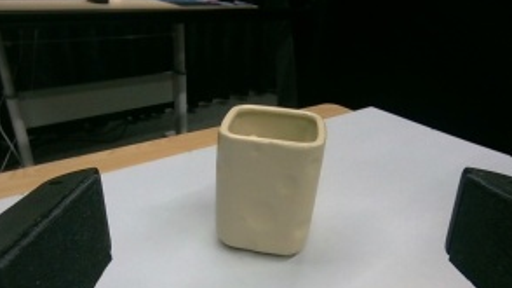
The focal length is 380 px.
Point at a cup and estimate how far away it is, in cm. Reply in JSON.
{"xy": [270, 177], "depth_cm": 28.7}
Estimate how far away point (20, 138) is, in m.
1.530
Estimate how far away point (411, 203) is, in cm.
42.5
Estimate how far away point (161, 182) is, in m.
0.434
